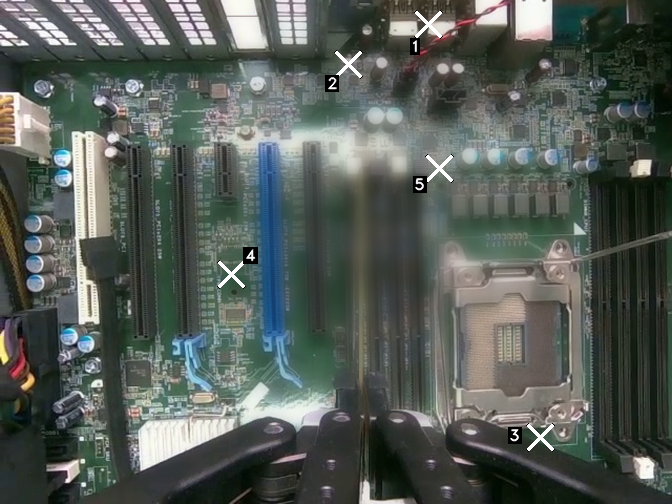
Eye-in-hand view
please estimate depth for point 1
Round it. 19 cm
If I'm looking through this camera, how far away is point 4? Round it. 20 cm
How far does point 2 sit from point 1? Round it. 4 cm
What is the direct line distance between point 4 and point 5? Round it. 11 cm
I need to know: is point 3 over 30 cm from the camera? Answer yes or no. No
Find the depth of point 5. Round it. 20 cm
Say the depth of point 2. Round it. 20 cm
